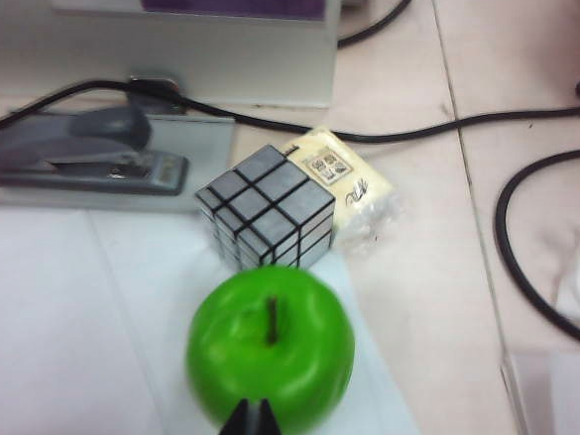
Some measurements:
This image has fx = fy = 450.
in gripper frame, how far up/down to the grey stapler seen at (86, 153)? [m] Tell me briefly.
Shift 0.029 m down.
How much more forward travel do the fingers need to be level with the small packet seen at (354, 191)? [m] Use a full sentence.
The fingertips would draw even with the small packet seen at (354, 191) after a forward move of 0.197 m.
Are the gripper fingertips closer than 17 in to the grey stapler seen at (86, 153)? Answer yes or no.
Yes.
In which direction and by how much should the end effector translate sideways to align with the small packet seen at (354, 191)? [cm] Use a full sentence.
In the left-right direction, the small packet seen at (354, 191) is displaced from the claw by 4.3 cm to the right.
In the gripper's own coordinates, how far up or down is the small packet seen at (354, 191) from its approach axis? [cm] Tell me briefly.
It's 4.8 cm down in the gripper's frame.
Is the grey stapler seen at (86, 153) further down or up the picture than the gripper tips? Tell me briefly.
The grey stapler seen at (86, 153) is further up in the picture.
